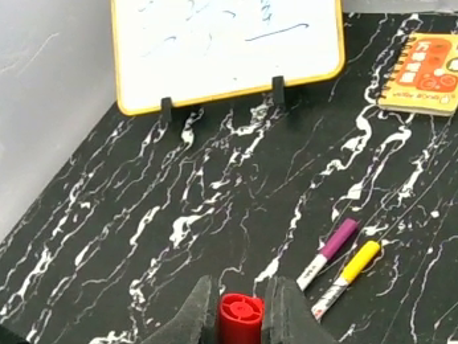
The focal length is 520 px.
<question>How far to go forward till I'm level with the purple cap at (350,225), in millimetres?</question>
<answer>Approximately 212 mm</answer>
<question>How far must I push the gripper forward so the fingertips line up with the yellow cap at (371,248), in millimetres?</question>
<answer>Approximately 184 mm</answer>
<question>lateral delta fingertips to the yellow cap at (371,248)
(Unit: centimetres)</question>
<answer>Right by 9.1 cm</answer>
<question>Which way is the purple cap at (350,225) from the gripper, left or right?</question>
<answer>Right</answer>
